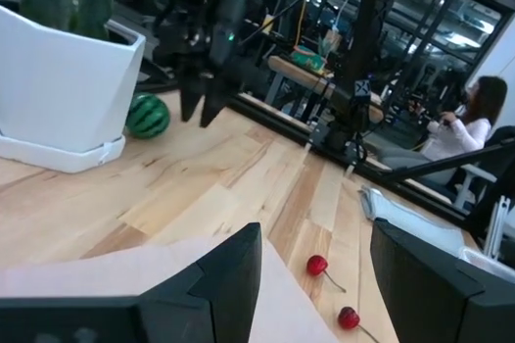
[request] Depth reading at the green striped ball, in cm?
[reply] Around 42.8 cm.
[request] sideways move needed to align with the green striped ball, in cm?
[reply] My estimate is 19.7 cm to the left.
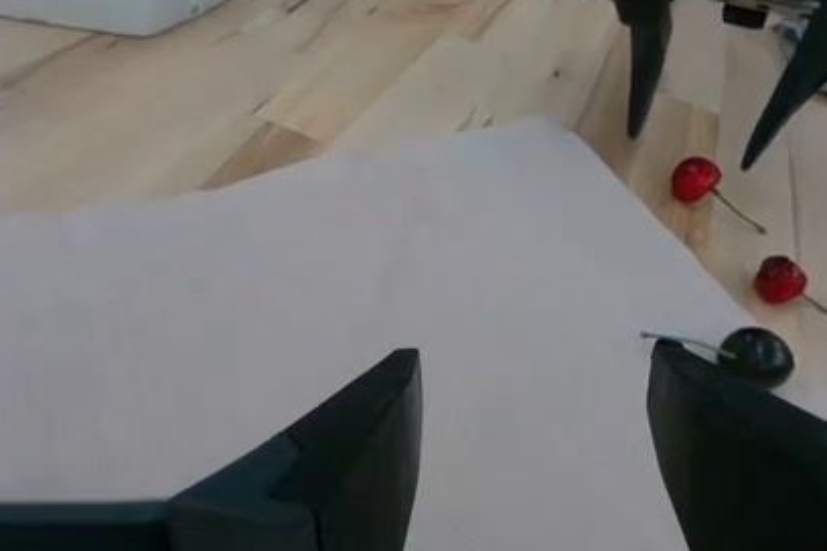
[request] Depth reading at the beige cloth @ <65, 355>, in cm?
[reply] Around 19.1 cm.
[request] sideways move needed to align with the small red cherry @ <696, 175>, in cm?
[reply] My estimate is 10.0 cm to the right.
